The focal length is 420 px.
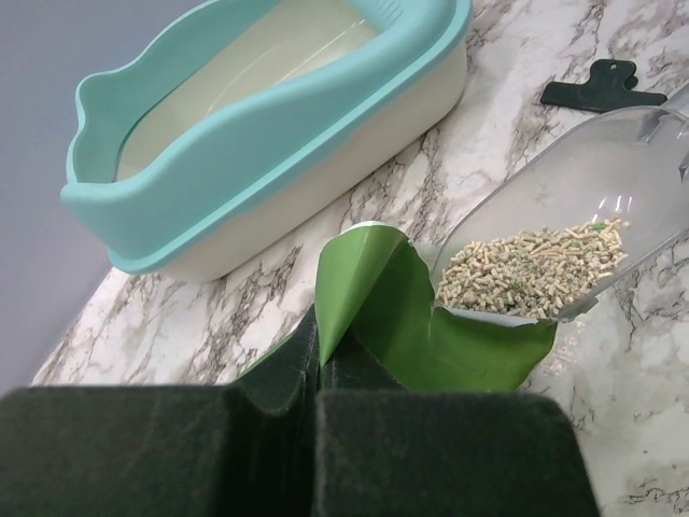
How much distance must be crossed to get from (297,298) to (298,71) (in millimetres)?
374

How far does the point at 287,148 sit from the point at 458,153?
0.560 ft

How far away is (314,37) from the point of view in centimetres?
61.3

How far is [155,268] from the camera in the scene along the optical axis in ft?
1.415

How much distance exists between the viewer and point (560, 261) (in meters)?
0.161

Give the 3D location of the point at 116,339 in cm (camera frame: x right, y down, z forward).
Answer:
(-30.8, 10.2, 55.9)

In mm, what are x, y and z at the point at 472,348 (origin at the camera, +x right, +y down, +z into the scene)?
(45, 30, 151)

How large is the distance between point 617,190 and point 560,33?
0.360m

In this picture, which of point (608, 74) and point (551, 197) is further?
point (608, 74)

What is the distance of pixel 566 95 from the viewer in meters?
0.386

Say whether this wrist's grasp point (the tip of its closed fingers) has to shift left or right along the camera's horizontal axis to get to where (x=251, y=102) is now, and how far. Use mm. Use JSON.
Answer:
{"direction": "left", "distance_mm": 77}

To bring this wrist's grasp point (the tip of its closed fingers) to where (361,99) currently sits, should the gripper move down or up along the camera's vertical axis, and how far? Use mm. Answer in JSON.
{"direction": "up", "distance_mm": 167}

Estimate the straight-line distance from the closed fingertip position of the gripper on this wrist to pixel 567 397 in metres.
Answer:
0.219

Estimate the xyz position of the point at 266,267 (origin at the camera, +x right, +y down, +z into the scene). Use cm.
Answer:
(-9.3, 0.5, 48.3)

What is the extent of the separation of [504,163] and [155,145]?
19.46 inches

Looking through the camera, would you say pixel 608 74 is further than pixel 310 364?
Yes

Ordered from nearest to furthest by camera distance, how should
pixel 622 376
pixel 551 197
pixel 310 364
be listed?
1. pixel 310 364
2. pixel 551 197
3. pixel 622 376

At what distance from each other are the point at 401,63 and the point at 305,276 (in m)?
0.226

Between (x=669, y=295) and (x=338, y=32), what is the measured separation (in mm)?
538

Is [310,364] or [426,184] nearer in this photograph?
[310,364]

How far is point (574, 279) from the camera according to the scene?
15.7 cm

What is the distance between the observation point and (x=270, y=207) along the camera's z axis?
428mm

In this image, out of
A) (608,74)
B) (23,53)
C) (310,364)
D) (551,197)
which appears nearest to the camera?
(310,364)

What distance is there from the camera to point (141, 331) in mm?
542

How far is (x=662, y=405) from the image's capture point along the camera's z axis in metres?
0.259

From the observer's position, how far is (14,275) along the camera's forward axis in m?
0.570

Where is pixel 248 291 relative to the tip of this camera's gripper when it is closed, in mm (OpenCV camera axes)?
(-107, 13, 331)
